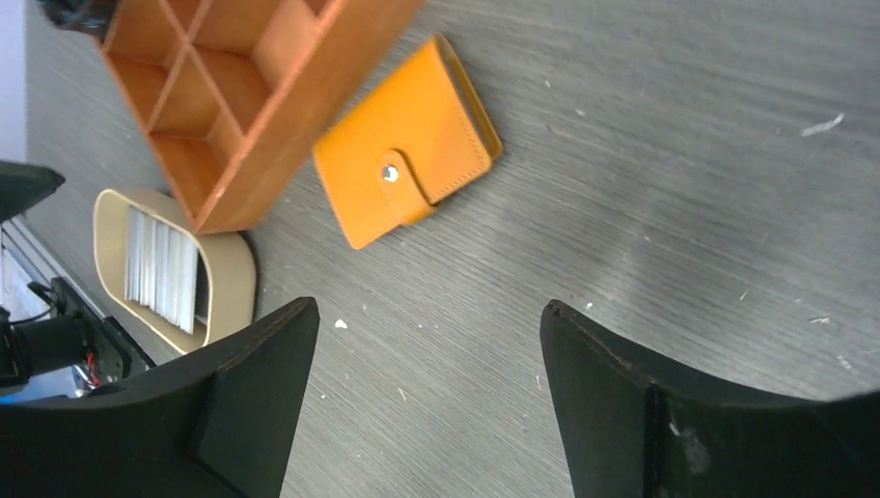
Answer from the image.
After going 5 cm forward, am I still short of the card holder at (x=413, y=144)? Return JSON.

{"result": true}

aim check on the card holder at (x=413, y=144), tolerance 4.2 cm
Return JSON.

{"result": true}

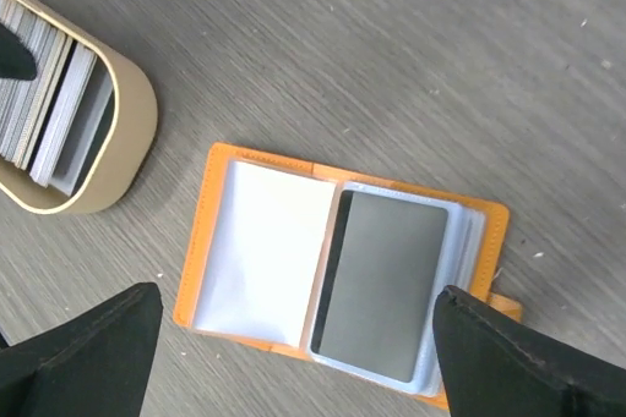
After going 5 cm forward, am I still short of the orange card holder at (x=224, y=153)? Return JSON.

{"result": true}

aim check on the orange card holder at (x=224, y=153), tolerance 3 cm
Return JSON.

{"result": false}

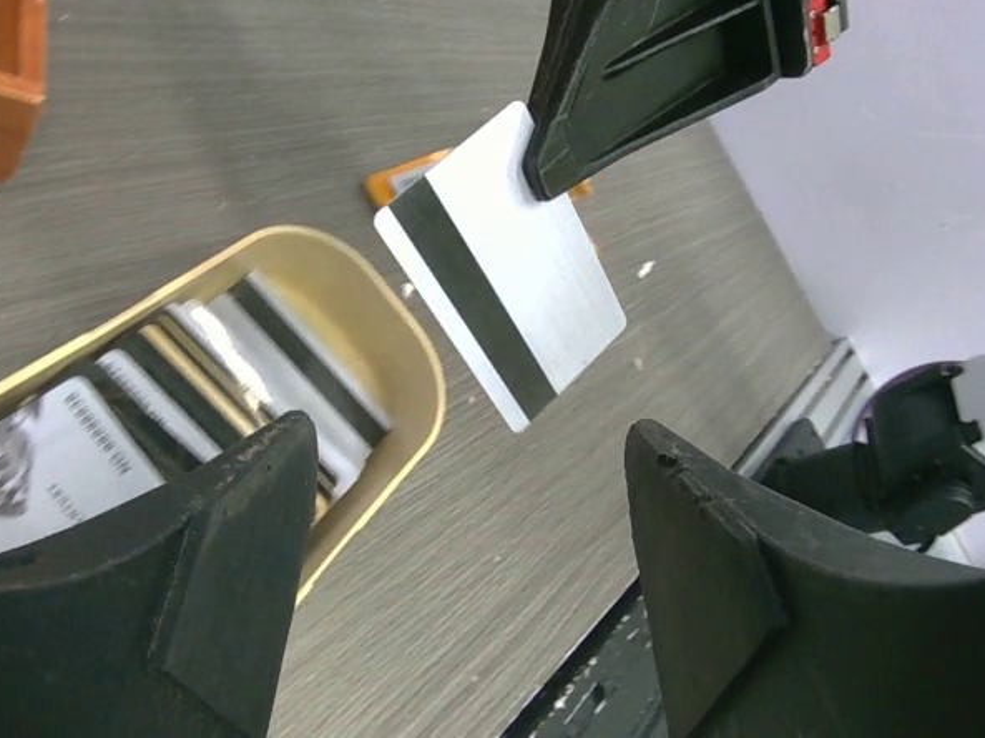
After going 8 cm forward, am I still short of the credit card at (x=492, y=248)? Return JSON.

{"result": false}

aim check on the credit card at (x=492, y=248), tolerance 2 cm
Return JSON.

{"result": true}

